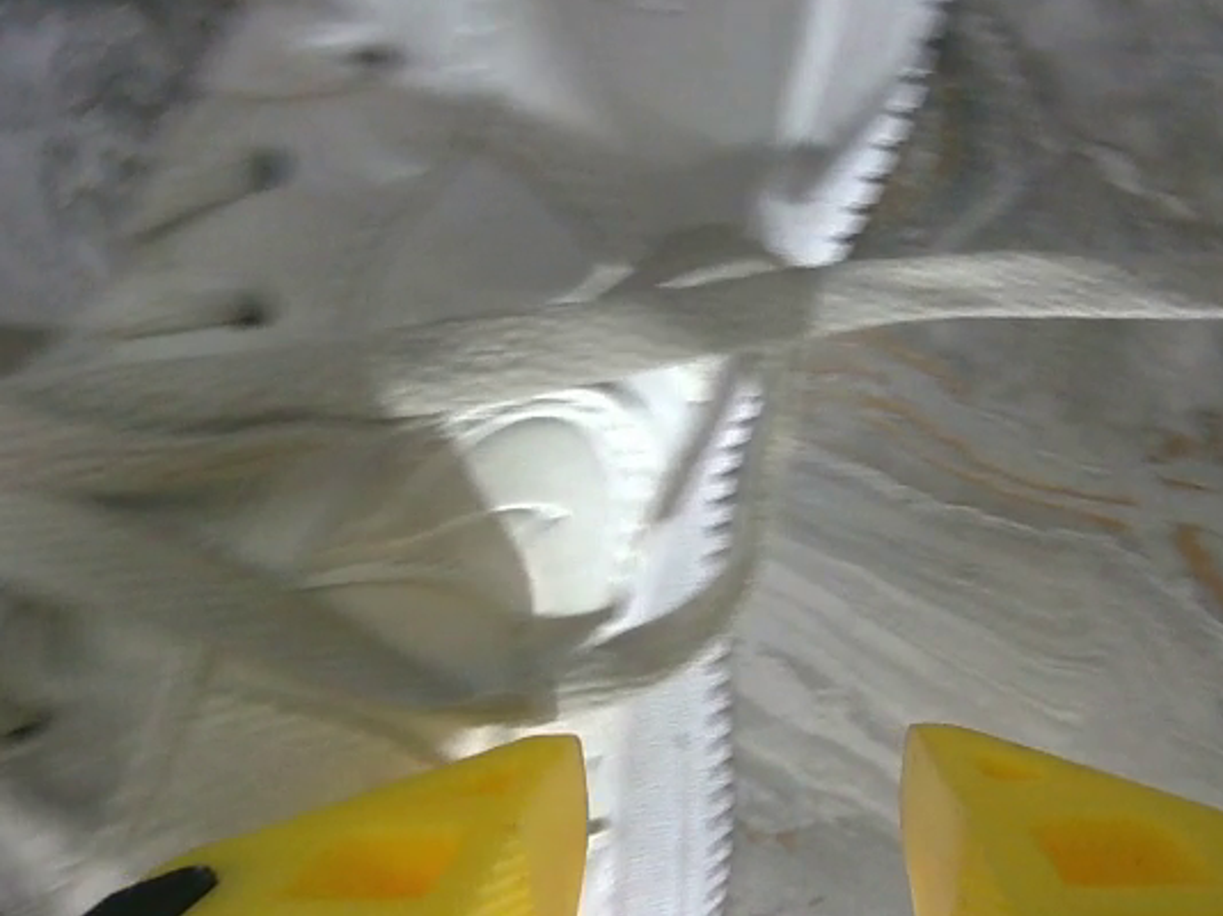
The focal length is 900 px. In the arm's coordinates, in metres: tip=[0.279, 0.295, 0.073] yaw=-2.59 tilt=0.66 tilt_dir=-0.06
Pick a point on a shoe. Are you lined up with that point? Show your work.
Shoe: pixel (324, 550)
Spot straight below the gripper: (932, 633)
Offset right in the image ≈ -0.030 m
Offset up in the image ≈ 0.026 m
Image right, in the arm's axes = (cos(yaw), sin(yaw)) = (cos(-2.59), sin(-2.59)) = (-0.852, -0.524)
Image up, in the arm's axes = (-sin(yaw), cos(yaw)) = (0.524, -0.852)
Move = offset right * image right + offset up * image up = -0.030 * (-0.852, -0.524) + 0.026 * (0.524, -0.852) = (0.039, -0.006) m
New position = tip + move = (0.279, 0.295) + (0.039, -0.006) = (0.318, 0.289) m
Distance to move = sqrt(0.039^2 + (-0.006)^2) = 0.039 m
Lined up (within 0.02 m)? 0.039 >= 0.02, so no
